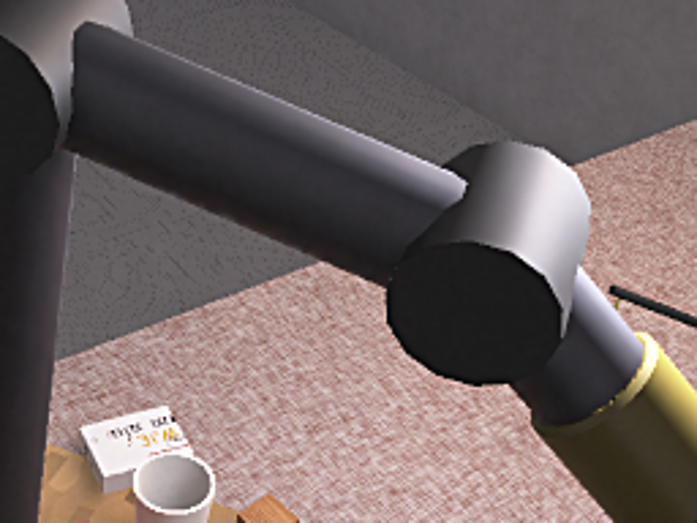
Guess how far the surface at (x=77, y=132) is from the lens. Around 523 mm.
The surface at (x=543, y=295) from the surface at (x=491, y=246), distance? Around 28 mm.
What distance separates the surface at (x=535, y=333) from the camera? Around 503 mm.
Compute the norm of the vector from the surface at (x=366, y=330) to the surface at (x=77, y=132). Around 831 mm.
